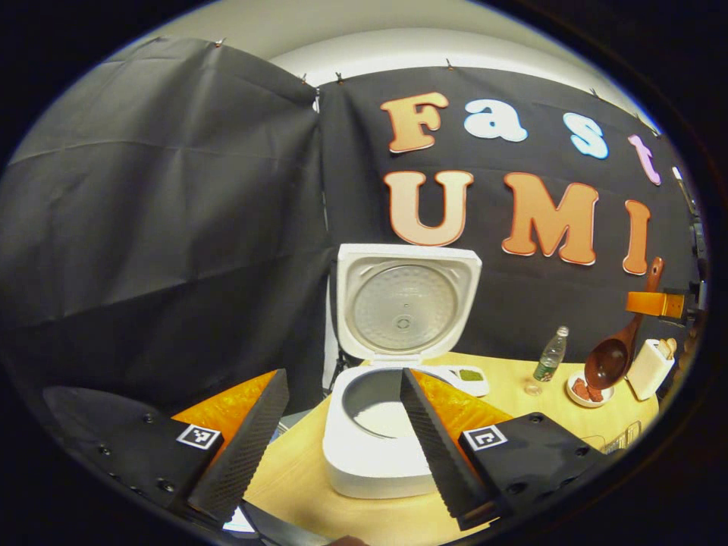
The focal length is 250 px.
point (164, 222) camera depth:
40.4 cm
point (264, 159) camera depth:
71.3 cm
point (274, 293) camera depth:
83.8 cm
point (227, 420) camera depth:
7.6 cm
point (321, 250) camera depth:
110.5 cm
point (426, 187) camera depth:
83.4 cm
